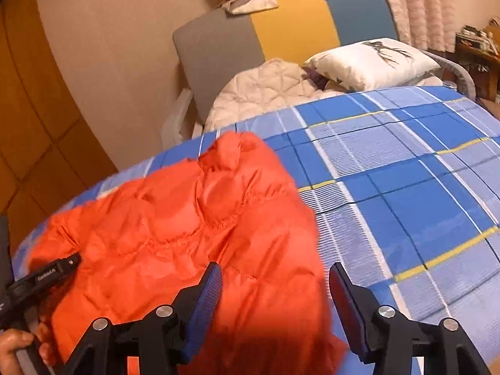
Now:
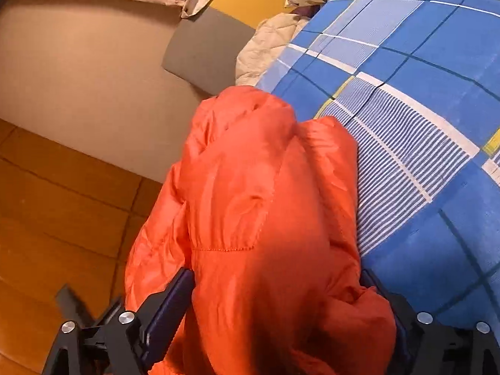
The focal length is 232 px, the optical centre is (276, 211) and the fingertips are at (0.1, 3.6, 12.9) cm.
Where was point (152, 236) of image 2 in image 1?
[156, 228]
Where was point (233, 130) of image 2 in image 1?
[280, 200]
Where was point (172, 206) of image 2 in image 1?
[192, 216]
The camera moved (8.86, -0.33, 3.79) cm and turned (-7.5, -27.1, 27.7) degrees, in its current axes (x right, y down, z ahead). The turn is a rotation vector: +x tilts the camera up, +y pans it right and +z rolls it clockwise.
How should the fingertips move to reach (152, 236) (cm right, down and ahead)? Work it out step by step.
Same point in image 1: (156, 228)
Lens distortion: large, but it mostly cancels out here
Without the rotation = (156, 228) rotated by (7.5, 27.1, -27.7) degrees = (284, 221)
Parallax in x = 284 - 152 = 132 px
Pixels from centre = 284 - 276 = 8 px
Depth = (focal length * move right - pixels from centre * move ahead) / parallax = (232 * 8.86 - 8 * 3.79) / 132 = (2055.52 - 30.32) / 132 = 2025.2 / 132 = 15.3 cm
Right of the camera ≈ -9.1 cm
Down from the camera ≈ 1.9 cm
Offset = (right, down, depth) - fingertips = (-9.1, 1.9, 15.3) - (0.1, 3.6, 12.9) = (-9.2, -1.7, 2.4) cm
Between the fingers? no
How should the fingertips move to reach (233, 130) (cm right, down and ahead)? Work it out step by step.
Same point in image 1: (280, 200)
Lens distortion: small
Without the rotation = (280, 200) rotated by (7.5, 27.1, -27.7) degrees = (381, 137)
Parallax in x = 381 - 233 = 148 px
Pixels from centre = 381 - 276 = 105 px
Depth = (focal length * move right - pixels from centre * move ahead) / parallax = (232 * 8.86 - 105 * 3.79) / 148 = (2055.52 - 397.95) / 148 = 1657.57 / 148 = 11.2 cm
Right of the camera ≈ -2.2 cm
Down from the camera ≈ -4.1 cm
Offset = (right, down, depth) - fingertips = (-2.2, -4.1, 11.2) - (0.1, 3.6, 12.9) = (-2.3, -7.7, -1.7) cm
Between the fingers? no
